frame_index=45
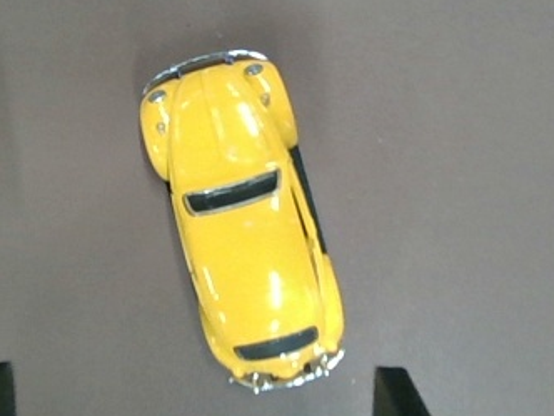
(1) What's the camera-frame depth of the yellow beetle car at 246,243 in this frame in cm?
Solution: Approximately 19.2 centimeters.
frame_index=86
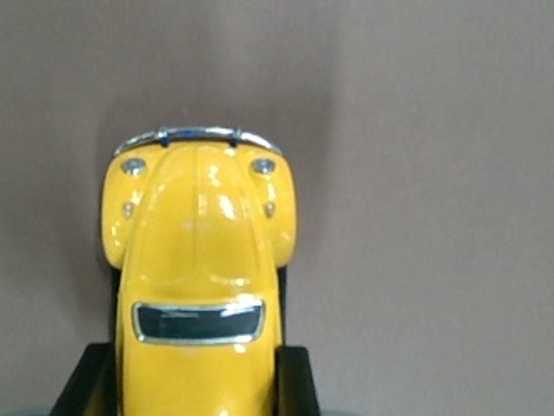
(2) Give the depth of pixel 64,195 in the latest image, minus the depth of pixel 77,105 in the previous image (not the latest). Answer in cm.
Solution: -5.0 centimeters.
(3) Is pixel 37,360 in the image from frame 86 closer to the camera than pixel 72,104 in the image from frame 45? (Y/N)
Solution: Y.
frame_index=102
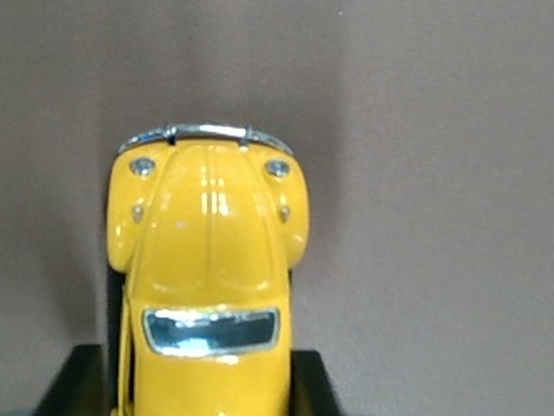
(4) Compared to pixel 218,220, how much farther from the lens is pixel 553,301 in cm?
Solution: Approximately 4.4 centimeters.
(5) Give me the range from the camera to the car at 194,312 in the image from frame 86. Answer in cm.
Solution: Approximately 14.1 centimeters.
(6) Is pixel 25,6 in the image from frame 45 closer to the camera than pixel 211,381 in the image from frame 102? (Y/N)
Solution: N.
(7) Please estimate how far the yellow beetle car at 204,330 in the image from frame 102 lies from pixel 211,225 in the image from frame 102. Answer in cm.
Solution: Approximately 2.2 centimeters.
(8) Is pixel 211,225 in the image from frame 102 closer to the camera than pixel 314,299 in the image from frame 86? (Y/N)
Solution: Y.
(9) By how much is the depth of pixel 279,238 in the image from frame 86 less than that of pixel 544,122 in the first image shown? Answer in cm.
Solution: 6.7 centimeters.
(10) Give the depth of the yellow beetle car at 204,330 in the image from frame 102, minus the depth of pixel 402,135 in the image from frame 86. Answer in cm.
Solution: -2.9 centimeters.
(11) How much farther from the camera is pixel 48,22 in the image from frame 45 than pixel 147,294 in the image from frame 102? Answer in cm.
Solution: 6.3 centimeters.
